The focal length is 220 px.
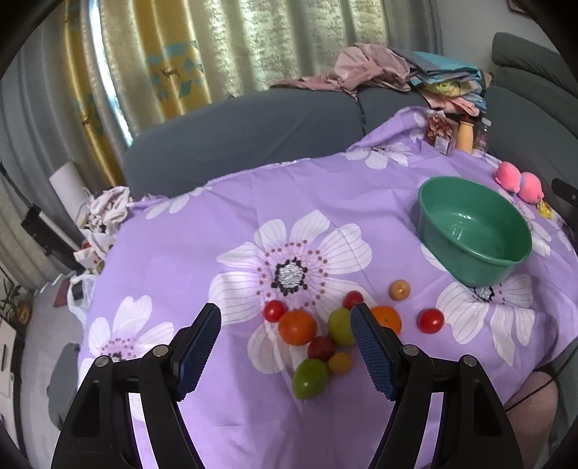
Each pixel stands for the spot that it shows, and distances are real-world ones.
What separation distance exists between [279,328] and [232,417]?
10.9cm

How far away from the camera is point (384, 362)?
69 mm

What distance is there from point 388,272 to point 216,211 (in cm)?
34.4

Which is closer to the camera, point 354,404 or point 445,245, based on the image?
point 354,404

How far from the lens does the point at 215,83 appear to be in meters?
0.752

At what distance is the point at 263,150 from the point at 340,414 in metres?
0.609

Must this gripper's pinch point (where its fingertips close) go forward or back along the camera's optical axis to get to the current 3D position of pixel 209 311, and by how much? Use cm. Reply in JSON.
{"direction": "back", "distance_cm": 3.0}

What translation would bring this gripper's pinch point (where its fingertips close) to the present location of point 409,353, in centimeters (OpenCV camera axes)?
(4.7, 0.5, -6.2)

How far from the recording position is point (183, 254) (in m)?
0.366

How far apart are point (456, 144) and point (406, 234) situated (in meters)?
0.631

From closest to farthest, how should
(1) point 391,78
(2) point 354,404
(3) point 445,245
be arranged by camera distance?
1. (2) point 354,404
2. (3) point 445,245
3. (1) point 391,78

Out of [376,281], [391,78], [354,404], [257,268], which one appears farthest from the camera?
[391,78]

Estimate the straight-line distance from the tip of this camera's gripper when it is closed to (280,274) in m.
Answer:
0.163

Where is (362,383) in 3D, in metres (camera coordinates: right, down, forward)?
(0.076, 0.137, 0.186)

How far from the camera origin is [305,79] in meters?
0.607

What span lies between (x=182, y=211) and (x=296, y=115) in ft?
1.316

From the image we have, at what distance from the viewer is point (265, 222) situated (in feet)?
1.255

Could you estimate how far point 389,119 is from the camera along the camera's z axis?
546 mm

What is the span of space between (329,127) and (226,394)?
65.8cm

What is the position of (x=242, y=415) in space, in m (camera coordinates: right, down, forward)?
(-0.043, 0.160, 0.166)

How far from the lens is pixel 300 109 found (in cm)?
54.1

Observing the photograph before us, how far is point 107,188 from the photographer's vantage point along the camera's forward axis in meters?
0.846

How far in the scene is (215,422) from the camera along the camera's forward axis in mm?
160

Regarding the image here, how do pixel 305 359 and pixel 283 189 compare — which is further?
pixel 283 189

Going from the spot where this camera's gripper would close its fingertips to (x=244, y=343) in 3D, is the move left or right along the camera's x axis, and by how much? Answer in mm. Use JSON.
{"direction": "left", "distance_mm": 48}

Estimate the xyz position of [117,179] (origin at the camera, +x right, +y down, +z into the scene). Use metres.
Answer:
(-0.853, -0.344, 0.840)

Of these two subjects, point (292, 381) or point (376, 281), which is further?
point (376, 281)
